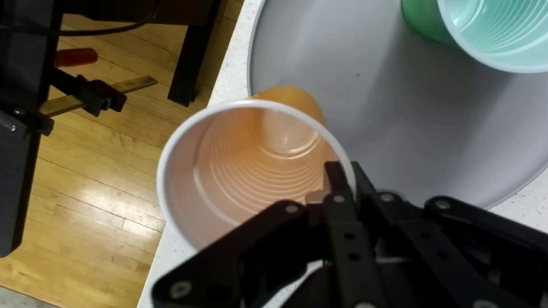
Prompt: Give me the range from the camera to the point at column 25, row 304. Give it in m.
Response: About 1.593 meters.

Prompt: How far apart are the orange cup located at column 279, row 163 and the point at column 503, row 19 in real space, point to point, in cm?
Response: About 17.6 centimeters.

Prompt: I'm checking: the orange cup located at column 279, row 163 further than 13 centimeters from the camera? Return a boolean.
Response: True

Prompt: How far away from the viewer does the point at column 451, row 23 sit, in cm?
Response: About 14.6 centimeters.

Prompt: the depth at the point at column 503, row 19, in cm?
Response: About 21.6 centimeters.

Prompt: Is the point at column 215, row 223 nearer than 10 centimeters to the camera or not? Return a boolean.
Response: False

